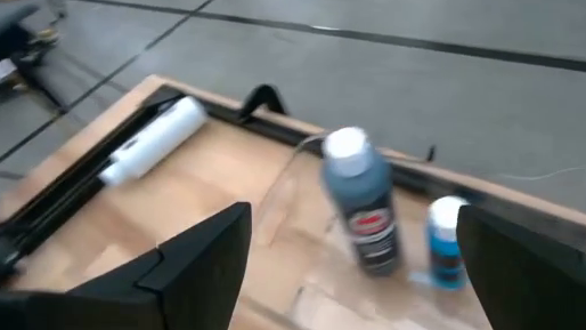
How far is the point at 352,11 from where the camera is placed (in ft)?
7.805

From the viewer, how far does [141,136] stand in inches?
21.21

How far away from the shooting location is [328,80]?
1.989 m

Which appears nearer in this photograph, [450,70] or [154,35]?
[450,70]

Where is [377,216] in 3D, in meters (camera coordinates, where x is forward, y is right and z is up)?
(0.278, 0.065, -0.039)

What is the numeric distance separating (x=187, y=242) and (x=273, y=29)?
264.2 centimetres

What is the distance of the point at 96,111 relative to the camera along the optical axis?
8.401 ft

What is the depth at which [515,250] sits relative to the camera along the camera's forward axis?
0.251 feet

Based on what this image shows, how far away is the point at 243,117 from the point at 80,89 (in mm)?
2731

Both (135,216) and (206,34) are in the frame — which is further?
(206,34)

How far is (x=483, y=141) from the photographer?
143.8cm

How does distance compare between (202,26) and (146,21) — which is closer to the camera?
(202,26)

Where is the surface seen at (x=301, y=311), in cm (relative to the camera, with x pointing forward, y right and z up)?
(35.6, 0.9, -13.9)

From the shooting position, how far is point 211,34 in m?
2.766

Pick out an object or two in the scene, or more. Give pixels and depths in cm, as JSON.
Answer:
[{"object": "grey bottle", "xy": [363, 206], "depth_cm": 26.7}, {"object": "small blue bottle", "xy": [446, 242], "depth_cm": 26.7}]

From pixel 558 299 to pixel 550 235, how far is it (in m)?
0.319

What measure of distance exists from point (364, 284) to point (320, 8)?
2.488m

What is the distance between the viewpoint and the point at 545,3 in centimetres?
186.3
